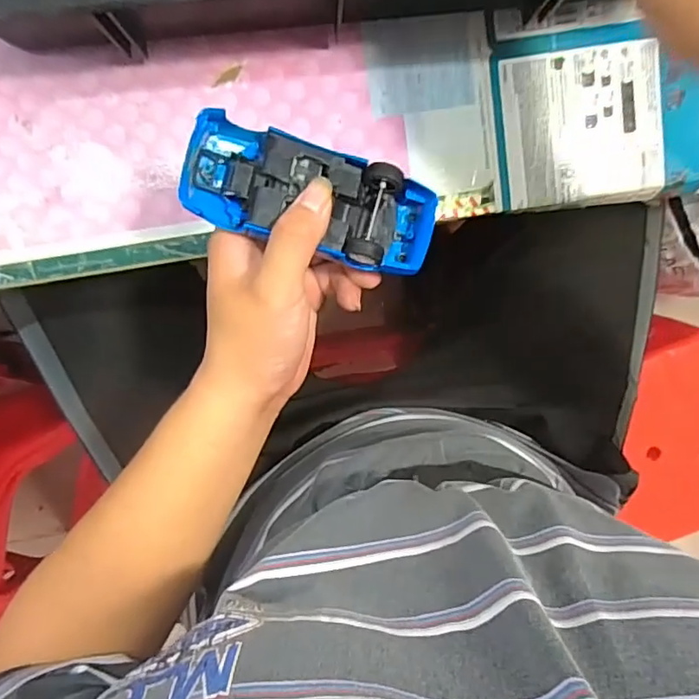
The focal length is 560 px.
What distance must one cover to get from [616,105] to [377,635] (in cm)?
37.7

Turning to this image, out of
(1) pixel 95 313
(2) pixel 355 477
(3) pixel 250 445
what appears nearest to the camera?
(3) pixel 250 445

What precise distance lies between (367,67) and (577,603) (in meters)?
0.347

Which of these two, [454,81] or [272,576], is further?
[454,81]

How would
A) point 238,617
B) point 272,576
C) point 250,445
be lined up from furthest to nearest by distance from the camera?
1. point 250,445
2. point 272,576
3. point 238,617

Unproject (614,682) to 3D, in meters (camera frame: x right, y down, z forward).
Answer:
(0.097, 0.122, 0.194)

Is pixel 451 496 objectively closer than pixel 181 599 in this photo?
Yes

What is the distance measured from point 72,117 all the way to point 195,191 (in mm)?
147

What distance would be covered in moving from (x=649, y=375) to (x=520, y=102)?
0.517m

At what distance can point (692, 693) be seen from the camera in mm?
184

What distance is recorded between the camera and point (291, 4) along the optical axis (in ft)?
1.217

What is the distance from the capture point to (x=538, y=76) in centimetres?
39.6

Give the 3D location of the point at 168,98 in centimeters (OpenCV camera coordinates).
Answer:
(-12.0, -16.5, 38.1)

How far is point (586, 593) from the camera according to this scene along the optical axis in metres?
0.240

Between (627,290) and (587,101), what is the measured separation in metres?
0.202

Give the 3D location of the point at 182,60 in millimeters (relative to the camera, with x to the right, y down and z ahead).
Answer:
(-110, -189, 382)

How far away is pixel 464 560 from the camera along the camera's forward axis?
0.267 m

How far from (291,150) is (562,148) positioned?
212mm

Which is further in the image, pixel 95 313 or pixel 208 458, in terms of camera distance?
pixel 95 313

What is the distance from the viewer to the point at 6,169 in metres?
0.382

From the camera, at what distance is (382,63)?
38.9cm

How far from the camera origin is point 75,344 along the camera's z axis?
47.6cm

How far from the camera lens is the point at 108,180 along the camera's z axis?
0.380 meters
